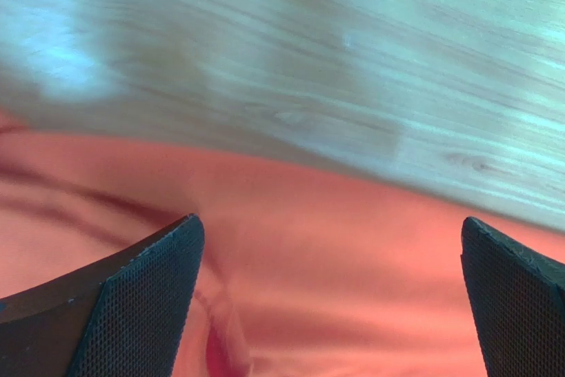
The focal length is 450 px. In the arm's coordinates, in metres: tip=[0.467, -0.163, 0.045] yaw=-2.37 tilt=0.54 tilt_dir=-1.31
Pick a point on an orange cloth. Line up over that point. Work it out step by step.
Orange cloth: at (331, 324)
Going straight down, the gripper lands at: (310, 187)
Offset right in the image ≈ 0.010 m
Offset up in the image ≈ -0.076 m
Image right, in the arm's axes = (cos(yaw), sin(yaw)) = (cos(-2.37), sin(-2.37)) = (-0.717, -0.697)
Image up, in the arm's axes = (-sin(yaw), cos(yaw)) = (0.697, -0.717)
Move = offset right · image right + offset up · image up = 0.010 · (-0.717, -0.697) + (-0.076) · (0.697, -0.717) = (-0.060, 0.048) m
New position = tip + move = (0.467, -0.163) + (-0.060, 0.048) = (0.407, -0.115) m
Length of the move = √((-0.060)² + 0.048²) = 0.077 m
Lined up before moving (within 0.02 m)? 0.077 ≥ 0.02, so no
